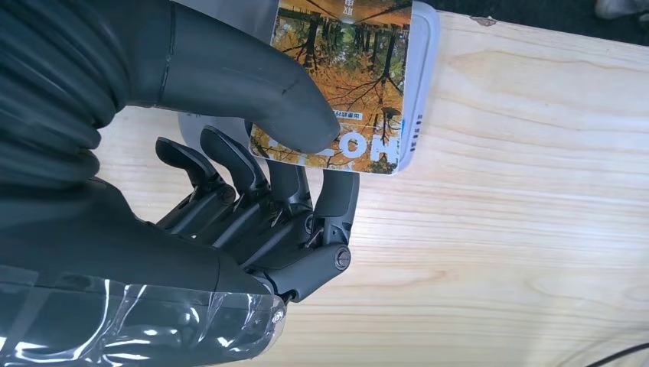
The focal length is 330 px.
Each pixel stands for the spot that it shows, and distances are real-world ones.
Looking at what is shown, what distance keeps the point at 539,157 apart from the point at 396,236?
0.115 m

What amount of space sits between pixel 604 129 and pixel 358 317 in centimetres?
22.8

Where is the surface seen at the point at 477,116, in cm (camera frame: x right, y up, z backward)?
(10.1, 4.7, -21.6)

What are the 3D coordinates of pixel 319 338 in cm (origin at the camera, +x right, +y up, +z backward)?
(-0.4, -12.6, -27.4)

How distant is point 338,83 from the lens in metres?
0.129

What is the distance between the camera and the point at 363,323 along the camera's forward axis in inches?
10.74

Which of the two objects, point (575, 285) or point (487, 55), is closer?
point (487, 55)

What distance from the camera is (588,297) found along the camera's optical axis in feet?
0.940

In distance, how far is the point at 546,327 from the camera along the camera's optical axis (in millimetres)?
296

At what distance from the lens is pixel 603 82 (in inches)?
8.48

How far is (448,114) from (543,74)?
0.065 metres

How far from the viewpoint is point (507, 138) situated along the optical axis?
0.734 ft

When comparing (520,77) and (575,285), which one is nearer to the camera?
(520,77)

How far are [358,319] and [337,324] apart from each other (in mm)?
18

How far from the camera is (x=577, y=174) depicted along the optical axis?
23.9 centimetres

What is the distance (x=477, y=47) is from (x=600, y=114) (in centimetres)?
10.5

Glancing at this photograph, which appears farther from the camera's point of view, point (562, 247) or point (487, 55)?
point (562, 247)

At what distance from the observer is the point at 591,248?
0.266 m

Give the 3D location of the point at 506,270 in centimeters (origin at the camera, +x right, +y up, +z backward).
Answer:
(14.8, -6.7, -26.6)

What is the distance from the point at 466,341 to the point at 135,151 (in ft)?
1.006

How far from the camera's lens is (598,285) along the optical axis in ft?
0.927
